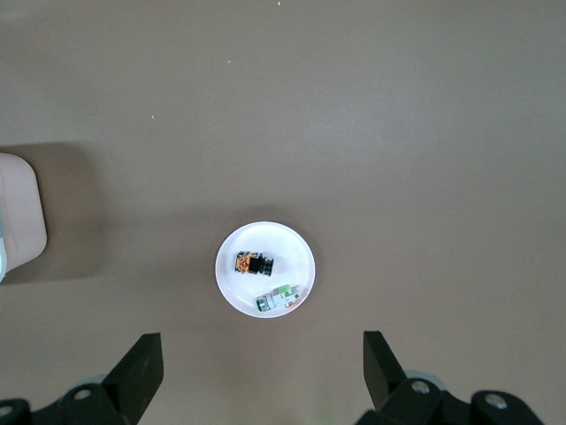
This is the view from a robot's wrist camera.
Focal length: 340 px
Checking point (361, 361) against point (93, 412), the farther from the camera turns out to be point (361, 361).
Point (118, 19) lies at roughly 58.8 cm from the camera.
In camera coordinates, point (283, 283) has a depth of 64.8 cm.
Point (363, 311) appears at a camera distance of 65.9 cm.
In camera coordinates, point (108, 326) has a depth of 66.9 cm.
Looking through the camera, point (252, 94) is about 60.3 cm away.
